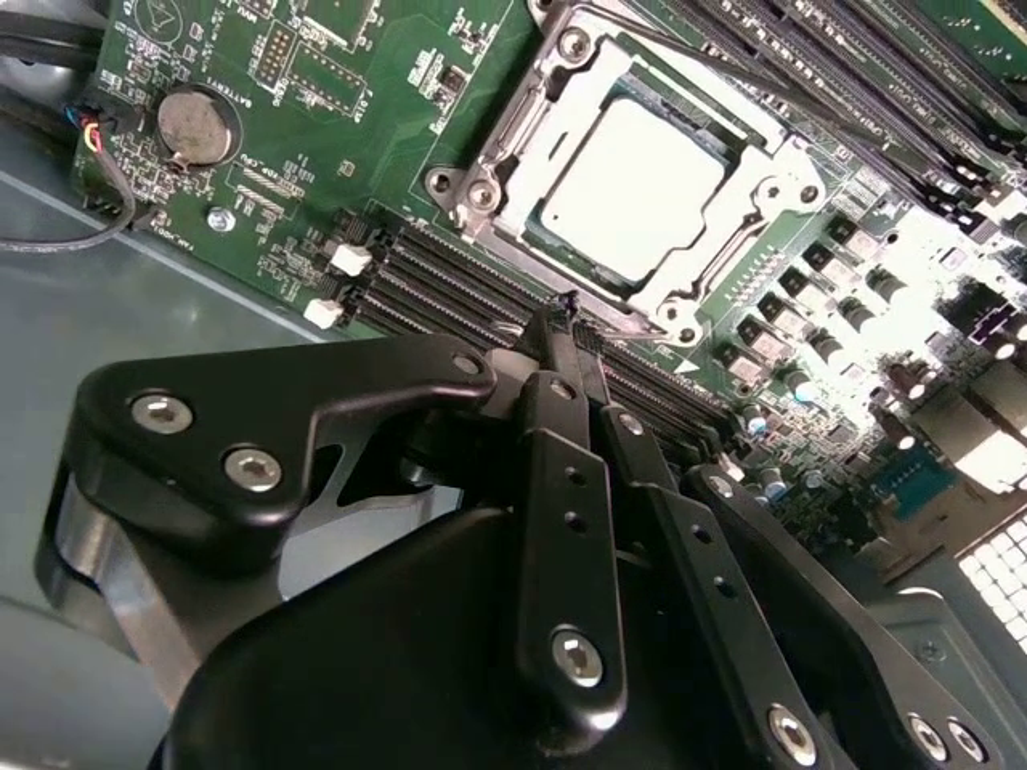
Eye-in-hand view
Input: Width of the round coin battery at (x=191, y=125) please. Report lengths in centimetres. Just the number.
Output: 2.3
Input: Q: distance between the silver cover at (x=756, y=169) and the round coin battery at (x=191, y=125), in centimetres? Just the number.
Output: 15.9
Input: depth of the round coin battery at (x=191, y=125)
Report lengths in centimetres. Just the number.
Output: 17.6
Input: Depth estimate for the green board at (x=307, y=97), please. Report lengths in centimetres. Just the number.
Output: 17.7
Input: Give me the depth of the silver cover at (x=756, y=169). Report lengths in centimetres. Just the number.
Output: 17.8
